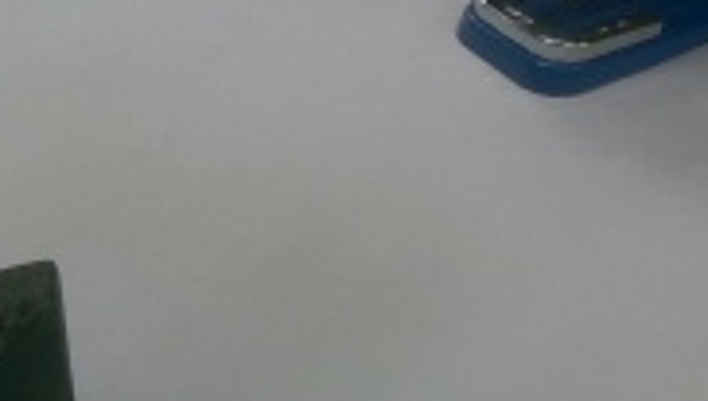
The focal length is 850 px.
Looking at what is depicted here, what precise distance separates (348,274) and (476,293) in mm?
32

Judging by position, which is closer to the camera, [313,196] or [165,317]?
[165,317]

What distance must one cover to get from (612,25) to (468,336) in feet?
0.444

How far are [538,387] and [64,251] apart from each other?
0.405 feet

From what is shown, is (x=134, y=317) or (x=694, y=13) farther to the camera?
(x=694, y=13)

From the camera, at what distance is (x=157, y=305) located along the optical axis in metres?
0.204

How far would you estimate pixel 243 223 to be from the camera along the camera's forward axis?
0.745 feet

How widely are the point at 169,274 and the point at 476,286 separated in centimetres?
7.7

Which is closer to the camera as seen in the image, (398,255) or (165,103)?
(398,255)

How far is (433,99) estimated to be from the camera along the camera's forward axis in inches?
10.81

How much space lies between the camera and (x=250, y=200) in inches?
9.24

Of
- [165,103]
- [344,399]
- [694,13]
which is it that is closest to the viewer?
[344,399]

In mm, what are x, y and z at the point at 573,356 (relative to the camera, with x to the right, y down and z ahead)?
(51, 36, 193)

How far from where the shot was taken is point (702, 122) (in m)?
0.267

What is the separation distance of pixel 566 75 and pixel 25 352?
223 millimetres

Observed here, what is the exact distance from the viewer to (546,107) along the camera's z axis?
0.272 meters

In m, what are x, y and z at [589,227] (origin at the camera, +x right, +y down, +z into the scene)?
(0.064, 0.008, 0.227)

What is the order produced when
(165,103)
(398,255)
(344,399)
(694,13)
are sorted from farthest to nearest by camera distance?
(694,13) > (165,103) > (398,255) > (344,399)

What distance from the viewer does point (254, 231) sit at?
0.225 m

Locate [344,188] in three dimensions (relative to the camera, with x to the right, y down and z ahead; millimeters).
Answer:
(-3, -3, 239)

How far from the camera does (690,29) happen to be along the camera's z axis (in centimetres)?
29.5

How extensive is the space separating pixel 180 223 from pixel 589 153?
12.1cm

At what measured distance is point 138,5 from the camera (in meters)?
0.321
